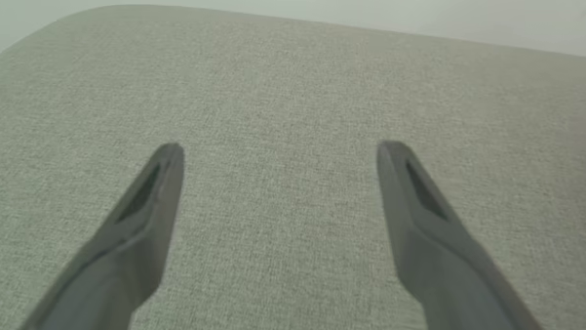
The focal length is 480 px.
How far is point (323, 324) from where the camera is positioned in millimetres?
206

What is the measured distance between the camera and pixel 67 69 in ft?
1.198

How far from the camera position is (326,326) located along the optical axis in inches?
8.11

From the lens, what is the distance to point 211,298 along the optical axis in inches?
8.33

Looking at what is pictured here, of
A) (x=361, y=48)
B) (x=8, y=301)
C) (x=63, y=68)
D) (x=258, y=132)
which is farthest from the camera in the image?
(x=361, y=48)

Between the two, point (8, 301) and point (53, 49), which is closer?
point (8, 301)

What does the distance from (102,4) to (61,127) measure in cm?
44.4

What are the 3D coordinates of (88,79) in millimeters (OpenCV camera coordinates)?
(-155, -65, 350)

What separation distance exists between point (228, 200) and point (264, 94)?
0.356 ft

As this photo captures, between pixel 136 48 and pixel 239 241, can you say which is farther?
pixel 136 48

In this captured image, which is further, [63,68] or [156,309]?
[63,68]

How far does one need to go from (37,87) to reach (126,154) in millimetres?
124

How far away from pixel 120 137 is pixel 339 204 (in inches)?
5.58

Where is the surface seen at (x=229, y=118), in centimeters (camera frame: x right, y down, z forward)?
(-4.2, -3.1, 30.9)

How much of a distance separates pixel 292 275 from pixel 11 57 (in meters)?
0.335

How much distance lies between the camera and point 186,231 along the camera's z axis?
23.6cm

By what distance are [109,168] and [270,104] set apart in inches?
4.48

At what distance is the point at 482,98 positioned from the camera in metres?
0.349

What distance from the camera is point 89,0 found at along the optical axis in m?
0.665

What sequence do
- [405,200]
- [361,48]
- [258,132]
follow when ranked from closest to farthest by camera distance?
1. [405,200]
2. [258,132]
3. [361,48]

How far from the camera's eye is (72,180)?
26.0cm

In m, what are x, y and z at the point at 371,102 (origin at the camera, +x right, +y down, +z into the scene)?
(0.055, -0.044, 0.333)

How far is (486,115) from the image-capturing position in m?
0.327
